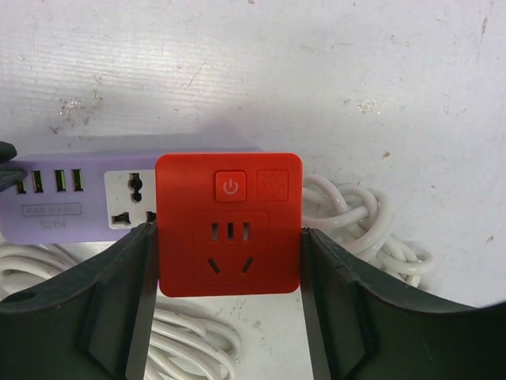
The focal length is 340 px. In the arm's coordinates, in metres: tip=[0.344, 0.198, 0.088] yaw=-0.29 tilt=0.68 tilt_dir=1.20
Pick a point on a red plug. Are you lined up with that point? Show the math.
Red plug: at (228, 193)
Going straight down, the gripper lands at: (229, 231)
Gap right in the picture ~ -0.001 m
Gap up in the picture ~ 0.021 m
Picture right, in the arm's axes = (cos(yaw), sin(yaw)) = (cos(-0.29), sin(-0.29)) = (0.958, -0.286)
Picture up, in the arm's axes = (-sin(yaw), cos(yaw)) = (0.286, 0.958)
Move = gap right * picture right + gap up * picture up = -0.001 * (0.958, -0.286) + 0.021 * (0.286, 0.958) = (0.005, 0.020) m
Target = tip + move = (0.344, 0.198) + (0.005, 0.020) = (0.349, 0.218) m
Length of the move = sqrt(0.005**2 + 0.020**2) = 0.021 m
Lined up (within 0.02 m)? 0.021 >= 0.02, so no
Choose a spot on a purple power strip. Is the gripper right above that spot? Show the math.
Purple power strip: at (50, 215)
Going straight down, the gripper lands at: (229, 231)
Gap right in the picture ~ -0.099 m
Gap up in the picture ~ -0.004 m
Picture right, in the arm's axes = (cos(yaw), sin(yaw)) = (cos(-0.29), sin(-0.29)) = (0.958, -0.286)
Picture up, in the arm's axes = (-sin(yaw), cos(yaw)) = (0.286, 0.958)
Move = gap right * picture right + gap up * picture up = -0.099 * (0.958, -0.286) + (-0.004) * (0.286, 0.958) = (-0.096, 0.024) m
Target = tip + move = (0.344, 0.198) + (-0.096, 0.024) = (0.248, 0.222) m
Length of the move = sqrt((-0.096)**2 + 0.024**2) = 0.099 m
Lined up (within 0.02 m)? 0.099 >= 0.02, so no
